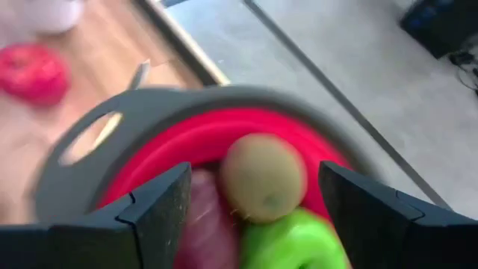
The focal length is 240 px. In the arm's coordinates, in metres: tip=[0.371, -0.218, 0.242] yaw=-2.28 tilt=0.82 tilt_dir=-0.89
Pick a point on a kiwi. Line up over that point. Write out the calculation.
Kiwi: at (263, 177)
Going straight down, the gripper lands at: (243, 190)
Error right in the image: about 0.011 m
Error up in the image: about 0.007 m
Image right, in the arm's axes = (cos(yaw), sin(yaw)) = (cos(-2.28), sin(-2.28)) = (-0.651, -0.759)
Image up, in the arm's axes = (-sin(yaw), cos(yaw)) = (0.759, -0.651)
Move = error right * image right + error up * image up = 0.011 * (-0.651, -0.759) + 0.007 * (0.759, -0.651) = (-0.002, -0.013) m
New position = tip + move = (0.371, -0.218) + (-0.002, -0.013) = (0.369, -0.231) m
Distance to move = sqrt((-0.002)^2 + (-0.013)^2) = 0.013 m
Lined up before the move (within 0.02 m)? 0.013 < 0.02, so yes
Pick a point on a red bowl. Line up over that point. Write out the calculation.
Red bowl: at (187, 142)
Going straight down, the gripper lands at: (243, 190)
Error right in the image: about -0.034 m
Error up in the image: about 0.034 m
Image right, in the arm's axes = (cos(yaw), sin(yaw)) = (cos(-2.28), sin(-2.28)) = (-0.651, -0.759)
Image up, in the arm's axes = (-sin(yaw), cos(yaw)) = (0.759, -0.651)
Move = error right * image right + error up * image up = -0.034 * (-0.651, -0.759) + 0.034 * (0.759, -0.651) = (0.048, 0.004) m
New position = tip + move = (0.371, -0.218) + (0.048, 0.004) = (0.419, -0.214) m
Distance to move = sqrt(0.048^2 + 0.004^2) = 0.048 m
Lined up before the move (within 0.02 m)? 0.048 >= 0.02, so no
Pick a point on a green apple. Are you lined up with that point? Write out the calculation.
Green apple: at (295, 243)
Going straight down, the gripper lands at: (243, 190)
Error right in the image: about 0.034 m
Error up in the image: about -0.027 m
Image right, in the arm's axes = (cos(yaw), sin(yaw)) = (cos(-2.28), sin(-2.28)) = (-0.651, -0.759)
Image up, in the arm's axes = (-sin(yaw), cos(yaw)) = (0.759, -0.651)
Move = error right * image right + error up * image up = 0.034 * (-0.651, -0.759) + (-0.027) * (0.759, -0.651) = (-0.043, -0.008) m
New position = tip + move = (0.371, -0.218) + (-0.043, -0.008) = (0.328, -0.226) m
Distance to move = sqrt((-0.043)^2 + (-0.008)^2) = 0.044 m
Lined up (within 0.02 m)? 0.044 >= 0.02, so no
